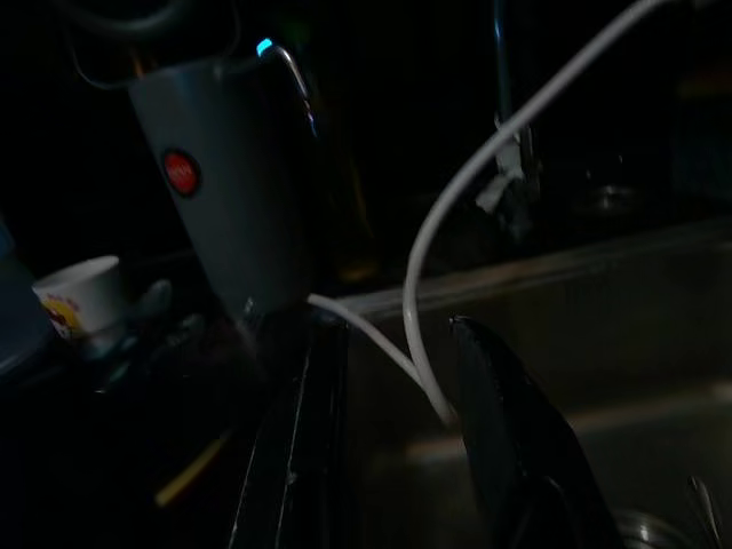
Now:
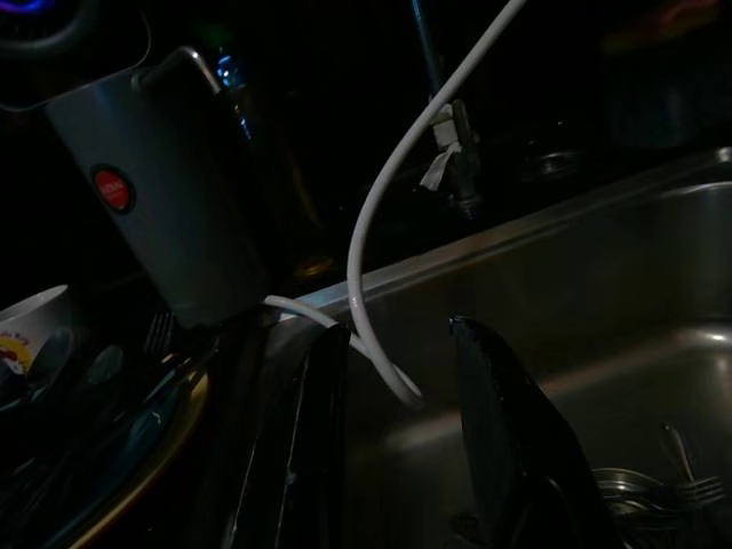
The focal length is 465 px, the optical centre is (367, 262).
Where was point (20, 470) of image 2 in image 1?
[74, 437]
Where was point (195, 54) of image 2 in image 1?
[286, 55]
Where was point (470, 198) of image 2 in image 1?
[522, 223]
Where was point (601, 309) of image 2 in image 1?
[639, 351]
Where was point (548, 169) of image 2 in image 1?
[604, 205]
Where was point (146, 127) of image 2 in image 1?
[222, 117]
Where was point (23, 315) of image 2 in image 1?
[76, 282]
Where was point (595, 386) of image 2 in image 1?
[623, 427]
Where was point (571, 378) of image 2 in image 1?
[599, 415]
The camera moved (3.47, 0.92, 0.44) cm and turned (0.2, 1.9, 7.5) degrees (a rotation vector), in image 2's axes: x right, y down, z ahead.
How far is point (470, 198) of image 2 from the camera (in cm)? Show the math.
Match in image 1: (522, 223)
Lens distortion: small
Without the rotation = (522, 223) rotated by (-0.2, -1.9, -7.5) degrees = (499, 206)
Parallax in x = 499 − 470 = 29 px
Pixels from centre = 499 − 367 = 132 px
Depth = (focal length × move right − pixels from centre × move ahead) / parallax = (465 × 3.47 − 132 × 0.44) / 29 = (1613.55 − 58.08) / 29 = 1555.47 / 29 = 53.6 cm
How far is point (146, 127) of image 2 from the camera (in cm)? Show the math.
Match in image 1: (222, 117)
Lens distortion: small
Without the rotation = (222, 117) rotated by (-0.2, -1.9, -7.5) degrees = (187, 138)
Parallax in x = 187 − 146 = 41 px
Pixels from centre = 187 − 367 = -180 px
Depth = (focal length × move right − pixels from centre × move ahead) / parallax = (465 × 3.47 − (-180) × 0.44) / 41 = (1613.55 − (-79.2)) / 41 = 1692.75 / 41 = 41.3 cm
